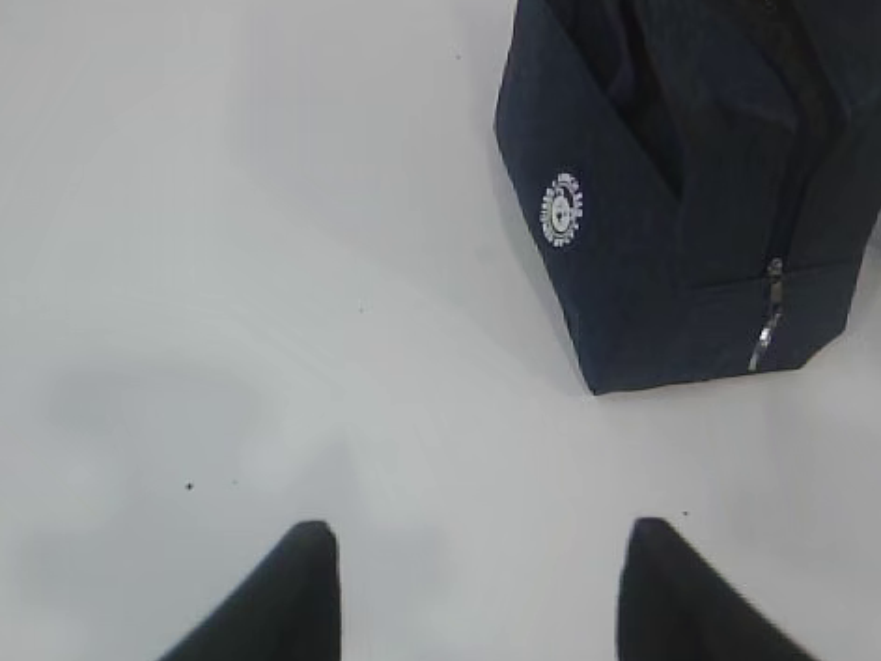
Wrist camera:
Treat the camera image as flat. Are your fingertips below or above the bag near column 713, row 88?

The fingertips appear below the bag near column 713, row 88 in the camera image.

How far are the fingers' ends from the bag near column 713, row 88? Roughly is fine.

That's about 9 in.

